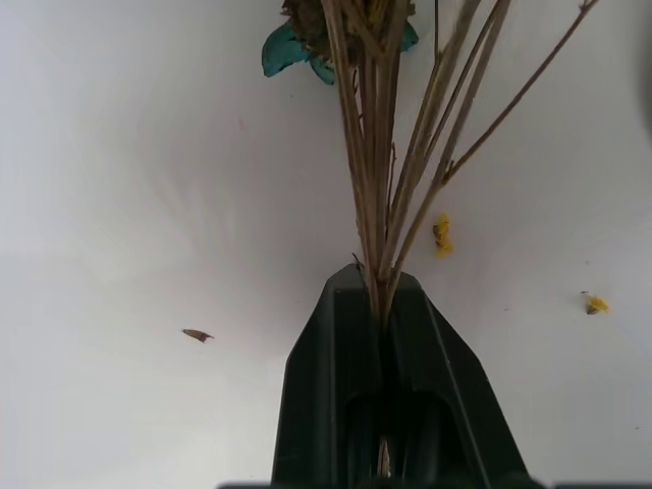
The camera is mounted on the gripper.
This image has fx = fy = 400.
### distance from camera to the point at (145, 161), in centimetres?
approximately 11.2 cm

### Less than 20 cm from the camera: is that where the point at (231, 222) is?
yes

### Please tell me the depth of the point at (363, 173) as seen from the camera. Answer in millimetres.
approximately 76 mm

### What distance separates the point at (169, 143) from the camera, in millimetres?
approximately 111 mm

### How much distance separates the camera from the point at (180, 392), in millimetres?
approximately 128 mm

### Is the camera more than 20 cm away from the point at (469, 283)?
no

